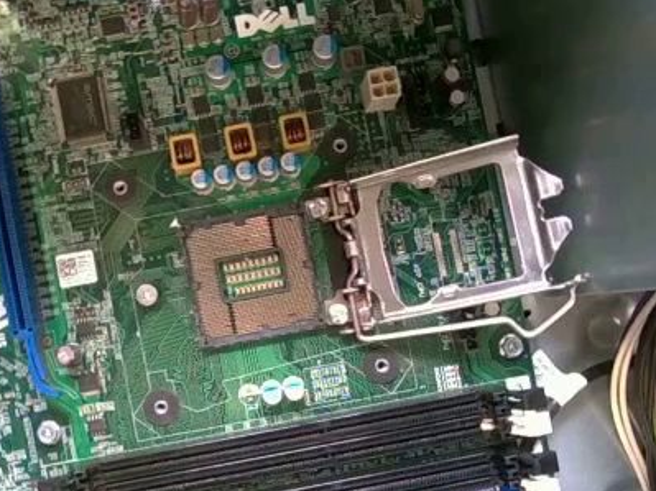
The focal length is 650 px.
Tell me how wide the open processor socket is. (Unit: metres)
0.040 m
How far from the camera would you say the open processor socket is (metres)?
0.217 m
